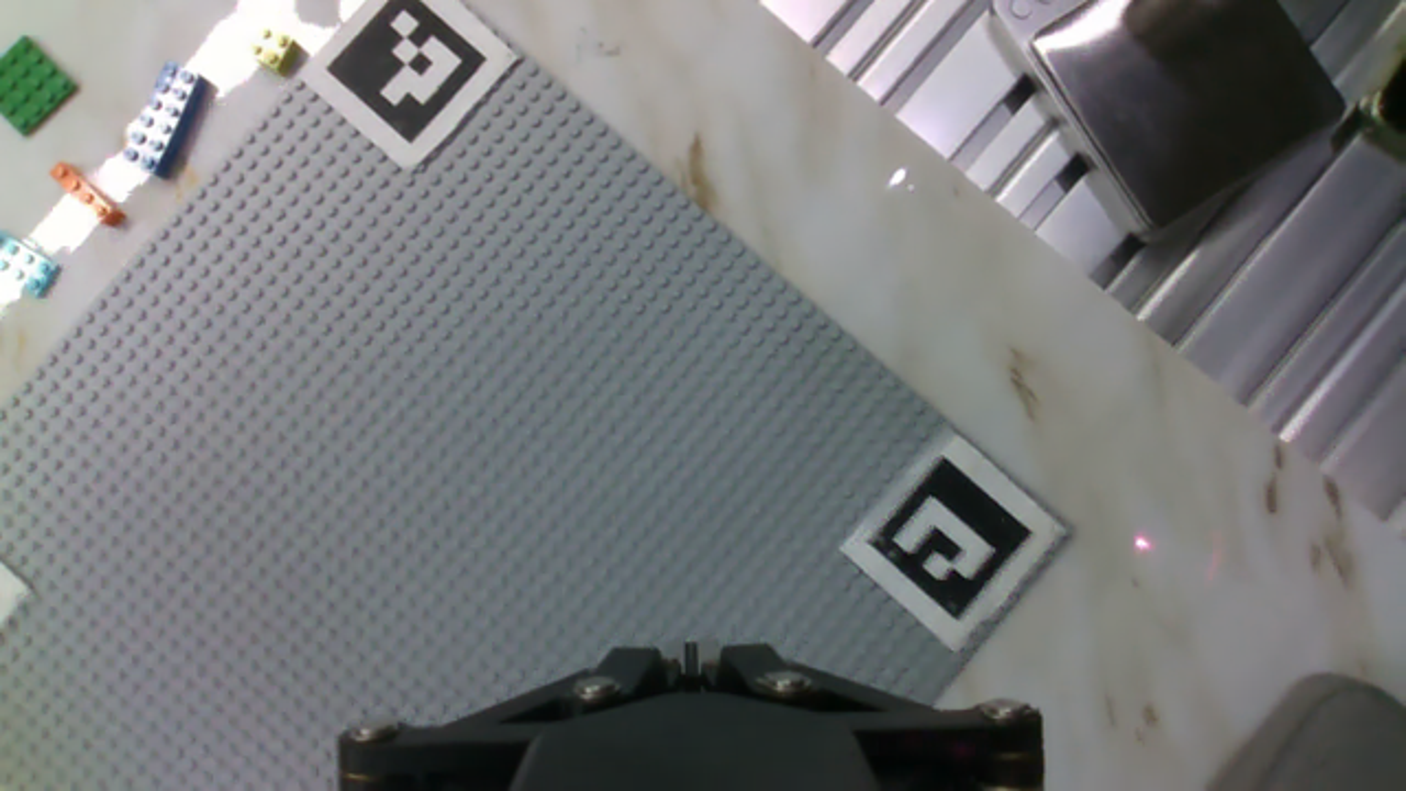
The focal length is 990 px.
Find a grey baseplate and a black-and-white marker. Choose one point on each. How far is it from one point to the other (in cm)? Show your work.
Grey baseplate: pixel (447, 436), depth: about 42.8 cm
Black-and-white marker: pixel (954, 539), depth: about 42.6 cm
Offset in the image plane: about 22.3 cm
Depth offset = 42.8 - 42.6 = 0.2 cm
Distance = sqrt(offset in the image plane^2 + depth offset^2) = sqrt(22.3^2 + 0.2^2) = 22.3 cm
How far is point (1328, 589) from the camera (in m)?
0.428
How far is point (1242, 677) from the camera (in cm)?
42.6
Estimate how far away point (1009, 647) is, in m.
0.427
